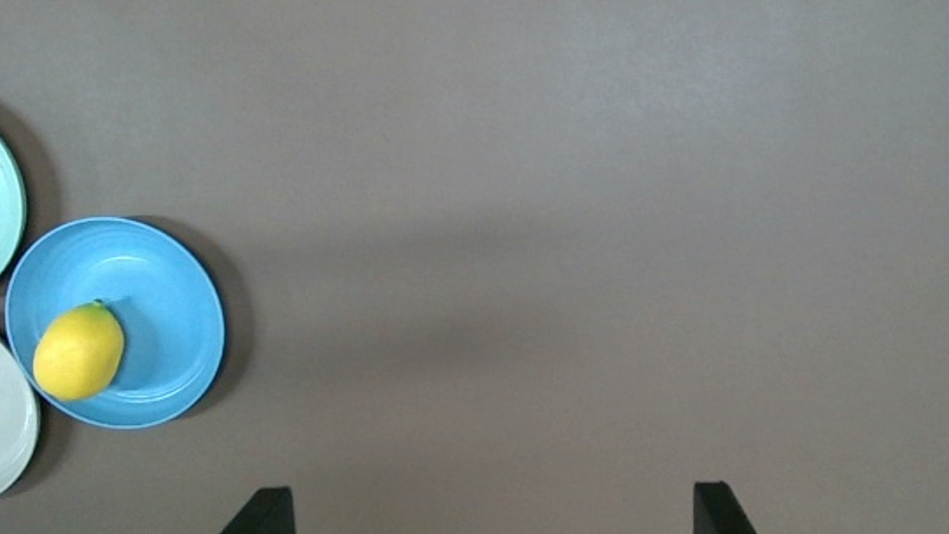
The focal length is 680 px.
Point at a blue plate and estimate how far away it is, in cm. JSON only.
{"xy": [170, 305], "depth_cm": 62.4}
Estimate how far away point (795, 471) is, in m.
0.649
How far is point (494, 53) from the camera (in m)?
0.592
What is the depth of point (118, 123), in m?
0.607
